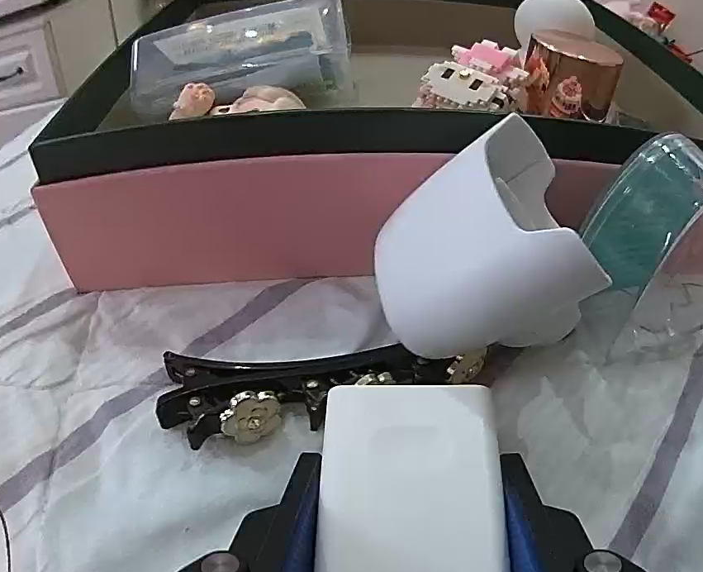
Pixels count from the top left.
Prompt: For the log: distance between the spot at pixel column 51, row 555 and the spot at pixel column 260, row 366? [inches] Reply in plain English.
Response: The spot at pixel column 51, row 555 and the spot at pixel column 260, row 366 sit about 3.0 inches from each other.

Prompt: For the log: distance between the spot at pixel column 466, row 549 and the spot at pixel column 373, row 555? [inches] Reply in plain English.
Response: The spot at pixel column 466, row 549 and the spot at pixel column 373, row 555 sit about 0.7 inches from each other.

Prompt: For the log: distance between the spot at pixel column 358, row 450 and the spot at pixel column 337, row 338? [inches] Reply in plain English.
Response: The spot at pixel column 358, row 450 and the spot at pixel column 337, row 338 sit about 1.9 inches from each other.

Prompt: Would you say the spot at pixel column 51, row 555 is behind the spot at pixel column 111, row 310, depth-wise, from the camera's view?
Response: no

